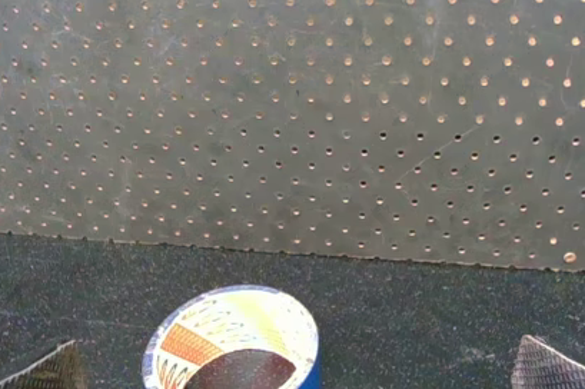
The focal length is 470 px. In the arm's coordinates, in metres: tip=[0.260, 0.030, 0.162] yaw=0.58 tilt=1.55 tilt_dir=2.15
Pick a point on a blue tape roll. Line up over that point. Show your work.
Blue tape roll: at (230, 369)
Spot straight below the gripper: below the picture
Gap right in the picture ≈ -0.050 m
Gap up in the picture ≈ 0.130 m
Picture right, in the arm's axes = (cos(yaw), sin(yaw)) = (cos(0.58), sin(0.58)) = (0.836, 0.548)
Picture up, in the arm's axes = (-sin(yaw), cos(yaw)) = (-0.548, 0.836)
Move = gap right · picture right + gap up · picture up = -0.050 · (0.836, 0.548) + 0.130 · (-0.548, 0.836) = (-0.113, 0.081) m
Goal = tip + move = (0.260, 0.030) + (-0.113, 0.081) = (0.147, 0.111) m
Length of the move = √((-0.113)² + 0.081²) = 0.139 m
Lined up before the move (within 0.02 m)? 0.139 ≥ 0.02, so no
